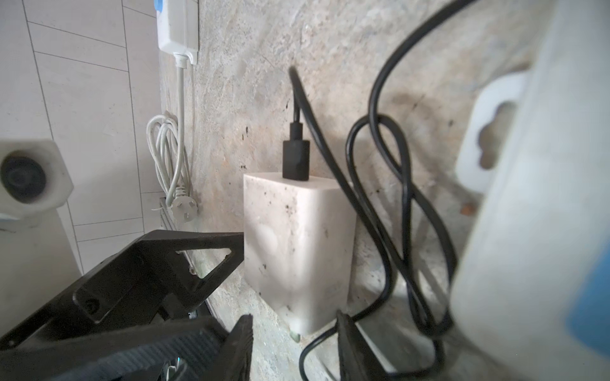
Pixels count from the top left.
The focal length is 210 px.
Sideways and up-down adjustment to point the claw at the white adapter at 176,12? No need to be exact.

0.11 metres to the left and 0.15 metres up, then it's aligned.

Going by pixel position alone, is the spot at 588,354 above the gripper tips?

No.

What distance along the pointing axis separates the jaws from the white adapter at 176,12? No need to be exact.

The white adapter at 176,12: 0.20 metres.

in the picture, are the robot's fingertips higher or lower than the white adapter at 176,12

The robot's fingertips are lower in the picture.

